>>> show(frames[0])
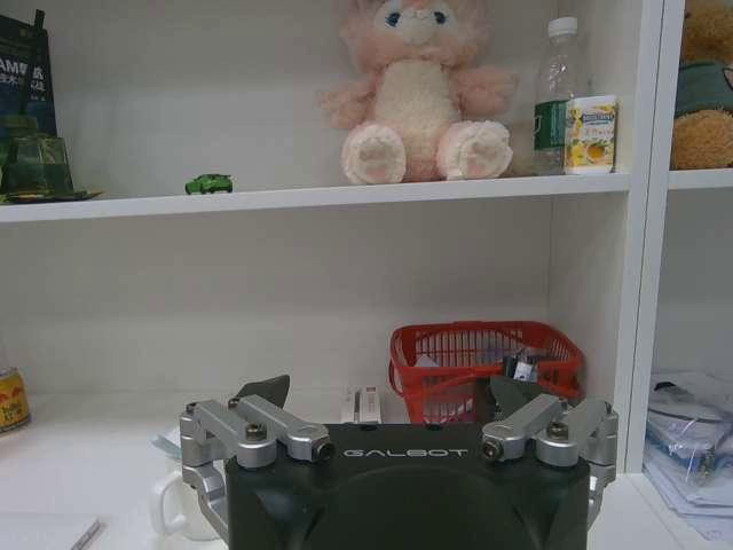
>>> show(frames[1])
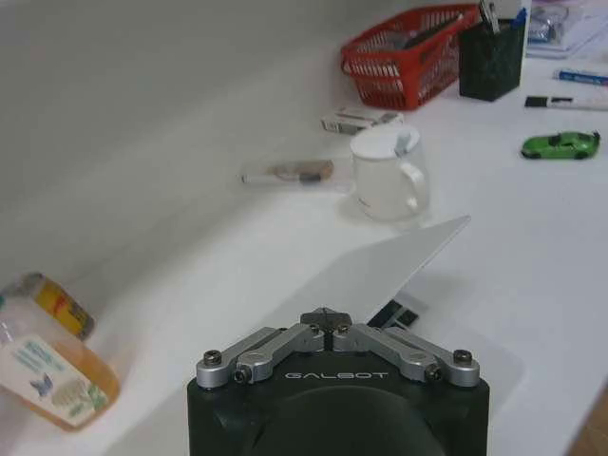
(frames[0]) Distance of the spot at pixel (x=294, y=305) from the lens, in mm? 761 millimetres
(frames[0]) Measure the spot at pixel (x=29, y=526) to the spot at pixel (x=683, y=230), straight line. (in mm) 940 millimetres
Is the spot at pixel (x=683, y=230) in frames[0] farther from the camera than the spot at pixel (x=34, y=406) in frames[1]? yes
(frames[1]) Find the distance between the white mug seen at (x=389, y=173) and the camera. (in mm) 430 millimetres
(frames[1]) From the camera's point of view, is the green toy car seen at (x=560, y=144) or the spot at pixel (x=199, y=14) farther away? the spot at pixel (x=199, y=14)
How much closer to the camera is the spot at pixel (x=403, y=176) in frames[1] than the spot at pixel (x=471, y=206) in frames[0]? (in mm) 279 millimetres
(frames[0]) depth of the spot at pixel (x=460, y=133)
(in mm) 487 millimetres
